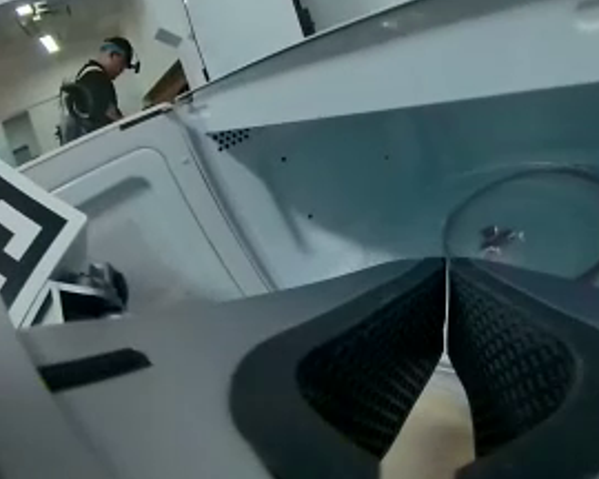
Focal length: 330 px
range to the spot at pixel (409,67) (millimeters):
87
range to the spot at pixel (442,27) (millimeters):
70
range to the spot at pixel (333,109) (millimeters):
127
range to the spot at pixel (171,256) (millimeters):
298
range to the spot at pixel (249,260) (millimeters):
319
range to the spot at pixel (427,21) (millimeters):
72
